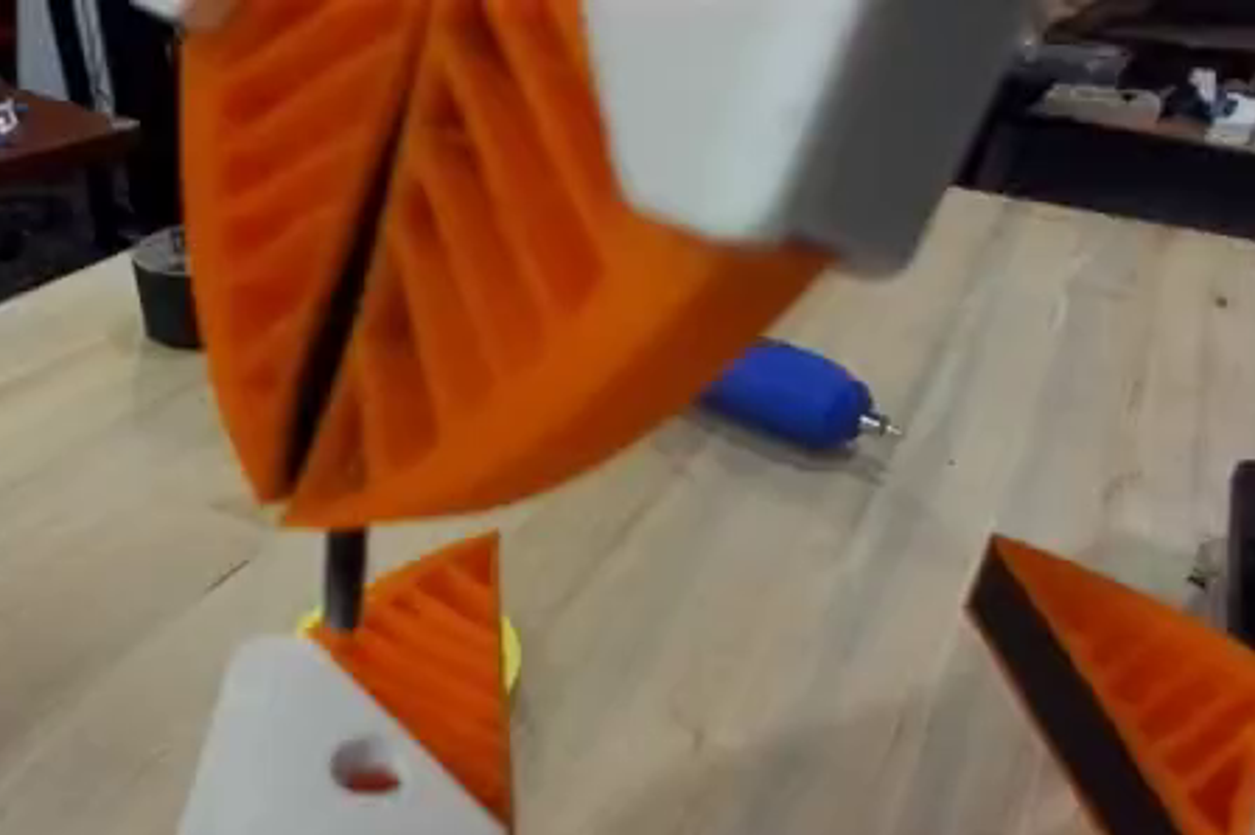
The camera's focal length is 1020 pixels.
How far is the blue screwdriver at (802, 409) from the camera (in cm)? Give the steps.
Actual span ≈ 4.5 cm
Edges: (791, 441), (822, 356)
Apparent span = √((822 − 791)² + (441 − 356)²) = 90 px
Distance = focal length × actual span ÷ apparent span = 1020 × 4.5 ÷ 90 = 51.0 cm
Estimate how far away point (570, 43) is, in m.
0.097
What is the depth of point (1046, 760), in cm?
37.1
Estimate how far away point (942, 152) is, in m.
0.091
